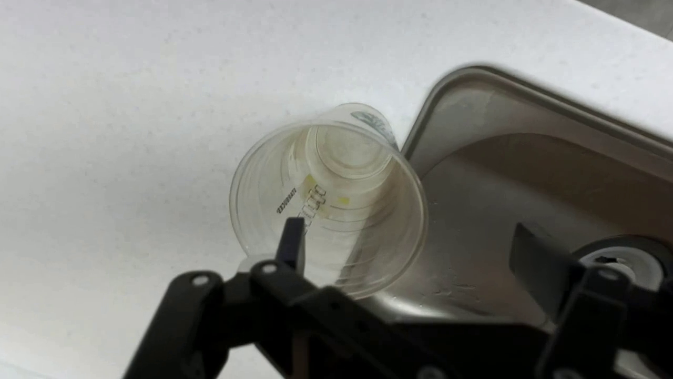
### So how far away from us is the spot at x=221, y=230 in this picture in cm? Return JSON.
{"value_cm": 37.2}

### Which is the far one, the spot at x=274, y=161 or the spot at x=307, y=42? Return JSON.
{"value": "spot at x=307, y=42"}

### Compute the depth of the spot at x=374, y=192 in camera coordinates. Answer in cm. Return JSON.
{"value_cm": 33.9}

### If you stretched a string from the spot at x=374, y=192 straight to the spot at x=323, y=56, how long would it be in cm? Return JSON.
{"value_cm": 12.1}

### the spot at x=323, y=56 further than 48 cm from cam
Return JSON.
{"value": false}

